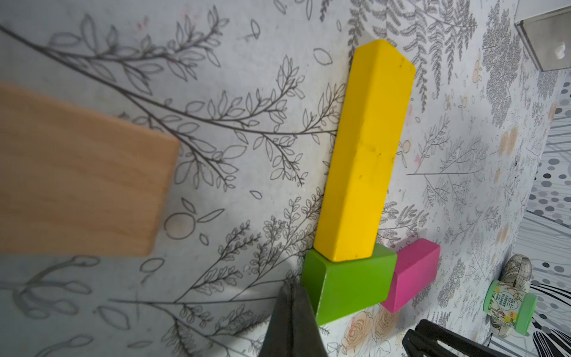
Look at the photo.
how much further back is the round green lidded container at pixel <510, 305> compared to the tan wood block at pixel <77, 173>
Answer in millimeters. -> 346
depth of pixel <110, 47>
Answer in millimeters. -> 49
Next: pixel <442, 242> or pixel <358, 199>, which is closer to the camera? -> pixel <358, 199>
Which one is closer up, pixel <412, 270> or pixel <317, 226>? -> pixel <317, 226>
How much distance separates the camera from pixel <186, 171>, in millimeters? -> 63
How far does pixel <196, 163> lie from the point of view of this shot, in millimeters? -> 64
